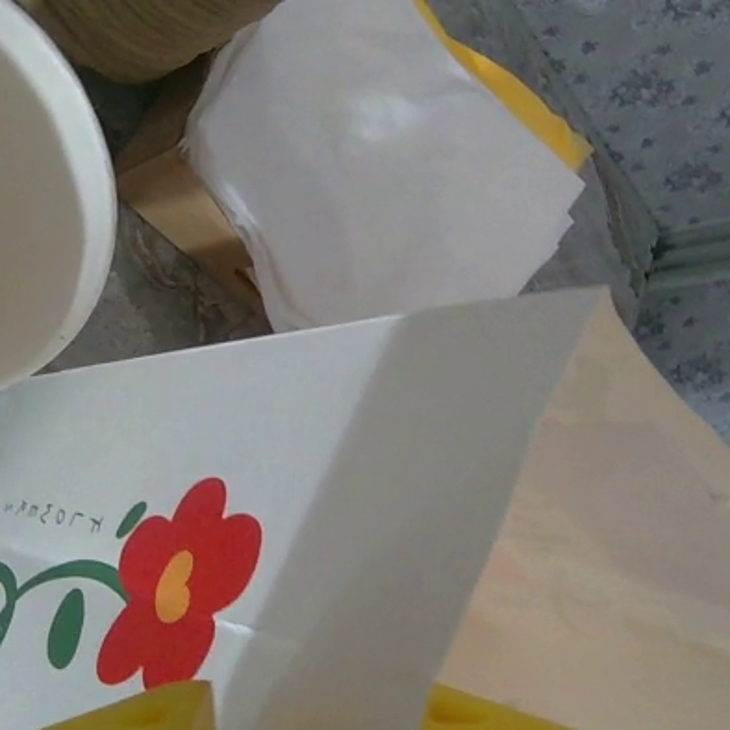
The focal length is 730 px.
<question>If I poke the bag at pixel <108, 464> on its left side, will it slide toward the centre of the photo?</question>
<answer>yes</answer>
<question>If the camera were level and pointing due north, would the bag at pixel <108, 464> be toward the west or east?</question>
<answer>west</answer>
